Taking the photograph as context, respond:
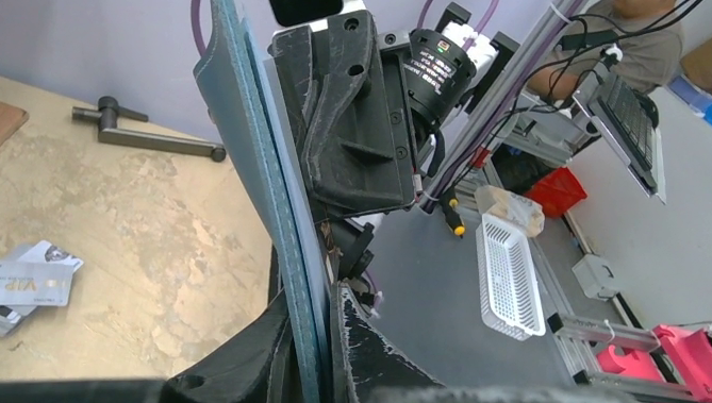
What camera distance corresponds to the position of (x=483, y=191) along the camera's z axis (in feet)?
3.37

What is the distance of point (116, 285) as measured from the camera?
0.53m

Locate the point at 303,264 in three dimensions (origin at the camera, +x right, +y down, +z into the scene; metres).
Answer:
(-0.012, 0.014, 0.103)

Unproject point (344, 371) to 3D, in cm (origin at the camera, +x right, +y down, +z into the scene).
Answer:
(-0.2, 2.9, 7.6)

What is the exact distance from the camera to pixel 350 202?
0.655 ft

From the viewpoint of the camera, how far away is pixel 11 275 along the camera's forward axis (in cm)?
46.2

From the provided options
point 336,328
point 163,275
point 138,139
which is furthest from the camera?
point 138,139

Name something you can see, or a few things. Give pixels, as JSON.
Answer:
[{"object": "card holder", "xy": [252, 168]}]

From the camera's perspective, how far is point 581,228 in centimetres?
300.3

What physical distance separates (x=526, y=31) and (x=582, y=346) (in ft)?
1.84

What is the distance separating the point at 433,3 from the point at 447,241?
1.394 feet

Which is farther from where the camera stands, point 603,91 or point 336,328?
point 603,91

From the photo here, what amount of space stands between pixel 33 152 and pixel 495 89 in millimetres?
716

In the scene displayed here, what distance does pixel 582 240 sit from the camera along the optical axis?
9.652 ft

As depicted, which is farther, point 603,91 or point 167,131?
point 167,131

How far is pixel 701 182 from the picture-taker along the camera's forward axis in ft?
7.86

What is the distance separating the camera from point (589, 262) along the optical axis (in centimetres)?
265.2

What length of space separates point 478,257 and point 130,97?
2.264 feet
